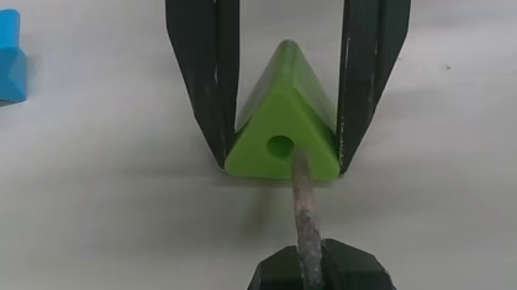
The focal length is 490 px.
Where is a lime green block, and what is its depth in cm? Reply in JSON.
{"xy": [288, 110], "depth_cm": 12.3}
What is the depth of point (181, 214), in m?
0.136
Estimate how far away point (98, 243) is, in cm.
13.3
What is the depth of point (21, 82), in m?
0.178
